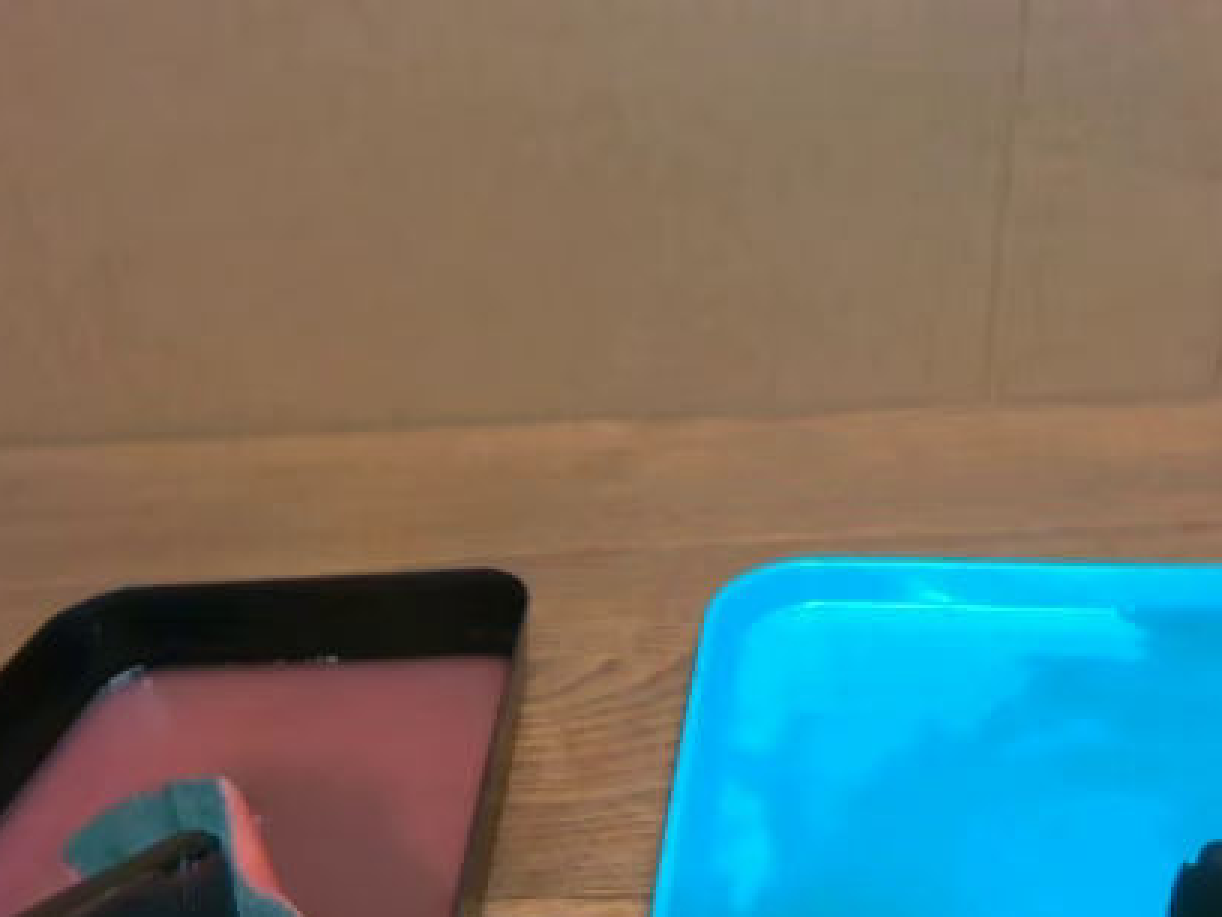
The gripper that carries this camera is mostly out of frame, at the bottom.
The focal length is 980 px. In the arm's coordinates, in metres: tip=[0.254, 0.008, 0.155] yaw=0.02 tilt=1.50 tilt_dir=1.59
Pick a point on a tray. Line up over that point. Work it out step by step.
Tray: at (1154, 810)
Spot straight below the gripper: below the image
Offset right in the image ~ 0.140 m
Offset up in the image ~ 0.162 m
Image right, in the arm's axes = (cos(yaw), sin(yaw)) = (cos(0.02), sin(0.02)) = (1.000, 0.020)
Image up, in the arm's axes = (-sin(yaw), cos(yaw)) = (-0.020, 1.000)
Move = offset right * image right + offset up * image up = 0.140 * (1.000, 0.020) + 0.162 * (-0.020, 1.000) = (0.137, 0.165) m
Goal = tip + move = (0.254, 0.008) + (0.137, 0.165) = (0.391, 0.173) m
Length of the move = sqrt(0.137**2 + 0.165**2) = 0.214 m
Lined up already (within 0.02 m)? 0.214 >= 0.02, so no
